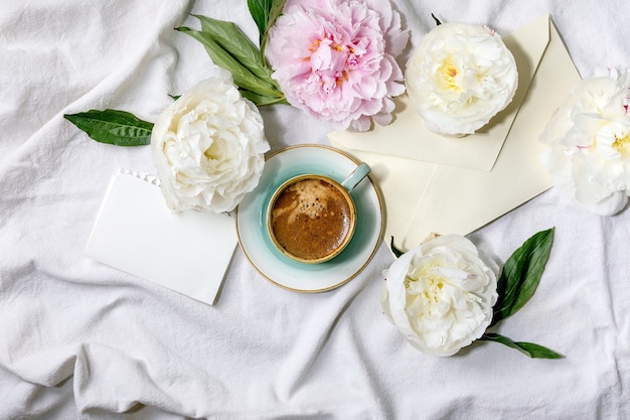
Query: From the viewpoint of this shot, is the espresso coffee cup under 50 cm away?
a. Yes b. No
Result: b. No
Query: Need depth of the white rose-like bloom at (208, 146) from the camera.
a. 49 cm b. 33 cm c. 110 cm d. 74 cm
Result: d. 74 cm
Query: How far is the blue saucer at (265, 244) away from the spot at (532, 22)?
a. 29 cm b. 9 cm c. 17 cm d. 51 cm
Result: a. 29 cm
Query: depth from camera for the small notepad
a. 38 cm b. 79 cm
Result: b. 79 cm
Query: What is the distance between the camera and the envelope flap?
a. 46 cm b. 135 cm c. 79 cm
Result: c. 79 cm
